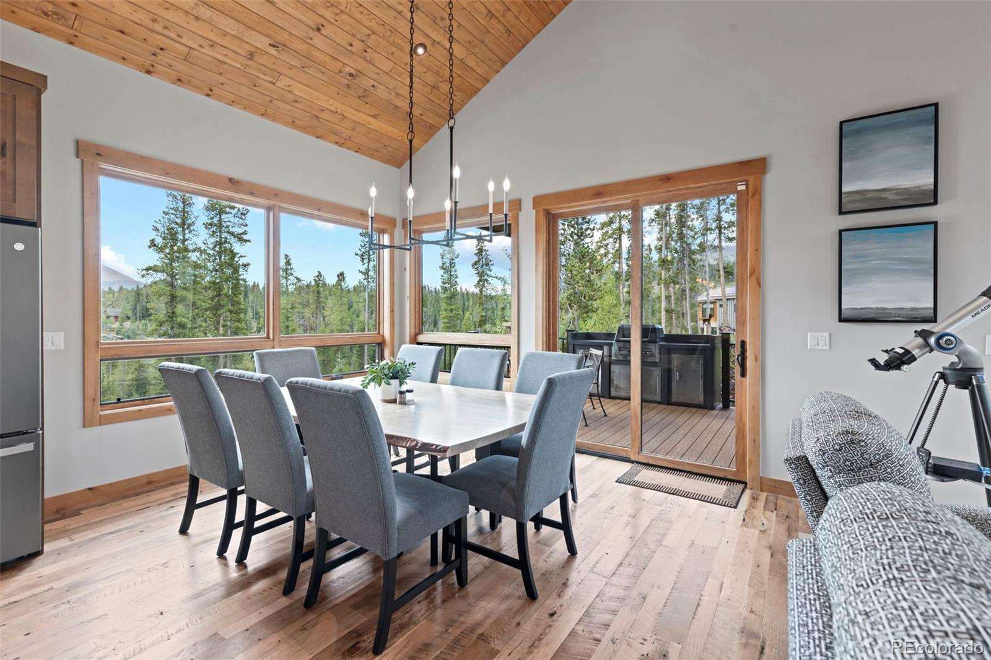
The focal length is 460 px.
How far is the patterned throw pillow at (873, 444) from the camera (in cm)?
106.2
